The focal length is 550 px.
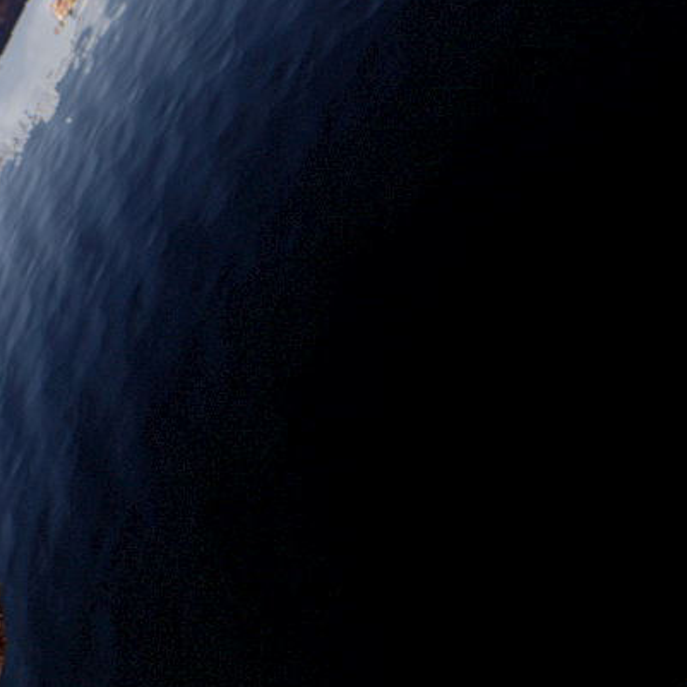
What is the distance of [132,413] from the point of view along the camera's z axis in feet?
144

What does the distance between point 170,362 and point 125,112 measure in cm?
4193

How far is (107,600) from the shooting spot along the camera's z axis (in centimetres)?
3807

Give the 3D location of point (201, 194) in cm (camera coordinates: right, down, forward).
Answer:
(-1271, -1347, 4897)

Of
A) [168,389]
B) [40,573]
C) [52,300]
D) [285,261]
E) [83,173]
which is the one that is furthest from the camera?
[83,173]

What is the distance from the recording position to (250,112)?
4834 cm

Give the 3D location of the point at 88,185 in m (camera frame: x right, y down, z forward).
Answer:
(-31.46, -19.61, 67.72)

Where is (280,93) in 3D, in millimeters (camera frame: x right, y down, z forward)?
(-5397, -21501, 46236)

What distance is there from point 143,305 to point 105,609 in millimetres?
23818

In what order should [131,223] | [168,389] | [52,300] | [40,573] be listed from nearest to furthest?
[168,389], [40,573], [131,223], [52,300]

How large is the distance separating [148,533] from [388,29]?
39472mm

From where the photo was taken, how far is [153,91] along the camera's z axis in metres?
64.8

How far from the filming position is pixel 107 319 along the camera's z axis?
52.2 m

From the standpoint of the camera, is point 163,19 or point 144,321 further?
point 163,19

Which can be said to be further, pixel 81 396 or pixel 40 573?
pixel 81 396

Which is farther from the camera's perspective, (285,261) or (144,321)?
(144,321)

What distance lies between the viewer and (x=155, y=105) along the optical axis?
63.1 metres

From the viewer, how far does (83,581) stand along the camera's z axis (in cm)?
4054

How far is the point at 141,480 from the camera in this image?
132 feet

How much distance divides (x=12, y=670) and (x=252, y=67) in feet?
176

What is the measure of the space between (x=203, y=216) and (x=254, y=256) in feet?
32.4

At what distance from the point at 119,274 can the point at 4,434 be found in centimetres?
2111

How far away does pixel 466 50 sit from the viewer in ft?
110
